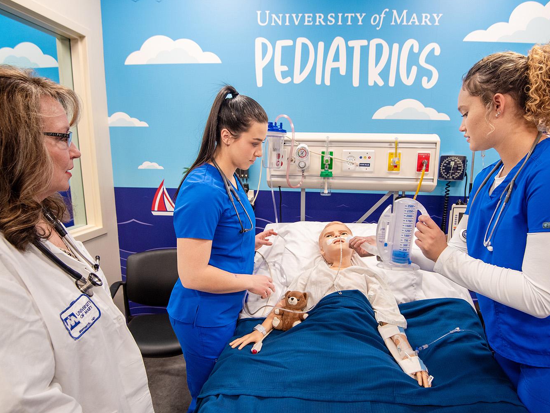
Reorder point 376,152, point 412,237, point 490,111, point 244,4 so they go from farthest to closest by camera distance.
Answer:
point 244,4, point 376,152, point 412,237, point 490,111

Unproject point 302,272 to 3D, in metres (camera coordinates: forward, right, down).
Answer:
(1.99, 0.16, 0.38)

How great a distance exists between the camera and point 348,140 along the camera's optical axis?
6.58ft

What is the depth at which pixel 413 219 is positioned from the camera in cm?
126

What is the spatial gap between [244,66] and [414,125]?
1.32 m

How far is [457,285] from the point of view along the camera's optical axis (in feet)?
6.42

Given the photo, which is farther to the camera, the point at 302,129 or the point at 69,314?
the point at 302,129

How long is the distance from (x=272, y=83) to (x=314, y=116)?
39cm

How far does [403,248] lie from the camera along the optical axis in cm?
131

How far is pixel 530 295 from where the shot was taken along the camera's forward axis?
869mm

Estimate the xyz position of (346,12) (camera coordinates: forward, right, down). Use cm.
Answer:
(235, 50, -135)

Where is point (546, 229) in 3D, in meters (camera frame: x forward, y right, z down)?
(0.85, 0.70, 0.06)

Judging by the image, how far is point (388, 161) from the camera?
2000mm

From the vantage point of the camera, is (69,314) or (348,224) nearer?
(69,314)

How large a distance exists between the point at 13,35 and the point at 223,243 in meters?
1.99

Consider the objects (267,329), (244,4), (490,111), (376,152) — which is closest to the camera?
(490,111)

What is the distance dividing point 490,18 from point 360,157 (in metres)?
1.36

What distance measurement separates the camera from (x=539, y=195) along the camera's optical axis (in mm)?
873

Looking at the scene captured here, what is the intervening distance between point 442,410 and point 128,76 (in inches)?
110

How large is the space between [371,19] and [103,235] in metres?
2.57

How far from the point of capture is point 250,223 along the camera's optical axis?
150 cm

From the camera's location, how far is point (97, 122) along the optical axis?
2613mm

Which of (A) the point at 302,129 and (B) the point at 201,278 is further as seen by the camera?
(A) the point at 302,129
